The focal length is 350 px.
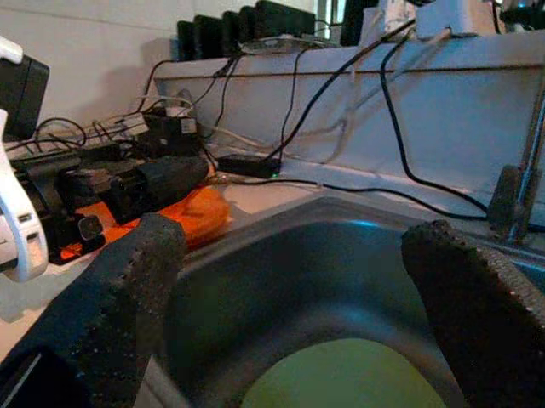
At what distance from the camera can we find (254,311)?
1.459 feet

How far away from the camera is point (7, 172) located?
152mm

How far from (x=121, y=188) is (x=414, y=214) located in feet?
1.339

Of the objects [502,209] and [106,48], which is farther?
[106,48]

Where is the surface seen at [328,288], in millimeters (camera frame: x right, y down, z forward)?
(85, 133, 505)

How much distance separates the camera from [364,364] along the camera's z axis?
0.424 metres

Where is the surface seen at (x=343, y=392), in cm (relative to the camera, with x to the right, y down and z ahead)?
(8.4, 22.2, 38.8)

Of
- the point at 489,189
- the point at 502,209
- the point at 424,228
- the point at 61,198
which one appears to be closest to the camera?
the point at 424,228

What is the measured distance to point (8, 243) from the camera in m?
0.153

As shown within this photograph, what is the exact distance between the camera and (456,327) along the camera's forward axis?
0.079 m

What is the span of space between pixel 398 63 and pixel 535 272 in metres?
0.307

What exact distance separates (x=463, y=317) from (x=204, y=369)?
371mm

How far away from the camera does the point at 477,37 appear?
405 millimetres

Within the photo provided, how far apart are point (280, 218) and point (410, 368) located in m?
0.252

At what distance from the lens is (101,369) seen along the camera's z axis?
6.0cm

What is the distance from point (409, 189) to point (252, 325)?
1.015ft

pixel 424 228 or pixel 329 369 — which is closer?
pixel 424 228

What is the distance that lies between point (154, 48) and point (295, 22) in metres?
0.413

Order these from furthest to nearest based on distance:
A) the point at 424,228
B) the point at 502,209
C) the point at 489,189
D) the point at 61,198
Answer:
the point at 489,189 → the point at 502,209 → the point at 61,198 → the point at 424,228

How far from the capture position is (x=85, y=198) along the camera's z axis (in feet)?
0.661

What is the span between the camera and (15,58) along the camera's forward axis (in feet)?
0.508

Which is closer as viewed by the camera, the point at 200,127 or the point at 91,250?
the point at 91,250

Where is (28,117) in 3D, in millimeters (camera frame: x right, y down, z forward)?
(-134, -45, 188)
